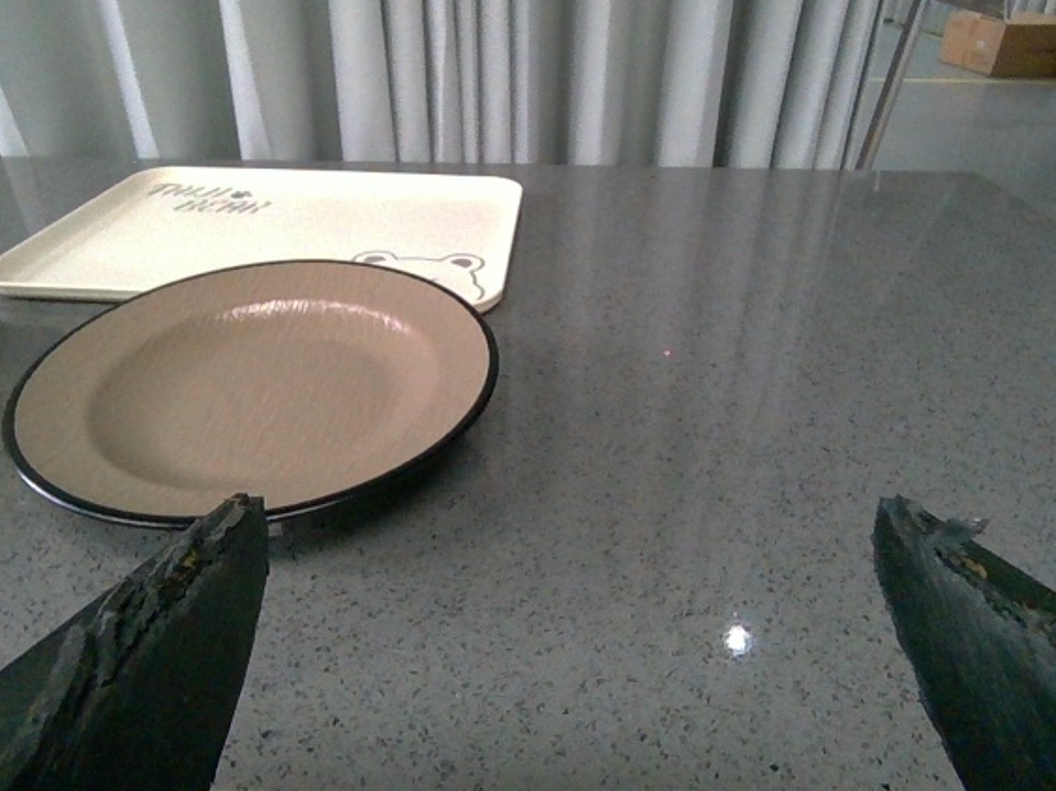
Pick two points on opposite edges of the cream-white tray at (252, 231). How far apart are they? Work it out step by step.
Actual size: about 37.4 cm
Edges: (39, 230), (512, 244)
Apparent size = sqrt((512 - 39)^2 + (244 - 230)^2) = 473 px
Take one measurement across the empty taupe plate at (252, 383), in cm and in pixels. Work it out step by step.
Actual size: about 21.4 cm
Edges: (3, 438), (497, 352)
Apparent size = sqrt((497 - 3)^2 + (438 - 352)^2) = 501 px
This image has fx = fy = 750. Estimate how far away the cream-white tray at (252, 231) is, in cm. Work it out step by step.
Depth = focal length * actual size / apparent size = 750 * 37.4 / 473 = 59.3 cm
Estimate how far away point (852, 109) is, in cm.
74.8
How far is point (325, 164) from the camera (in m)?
0.794
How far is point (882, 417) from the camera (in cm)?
40.1
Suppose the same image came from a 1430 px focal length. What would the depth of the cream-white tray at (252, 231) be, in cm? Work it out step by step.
Depth = focal length * actual size / apparent size = 1430 * 37.4 / 473 = 113.1 cm
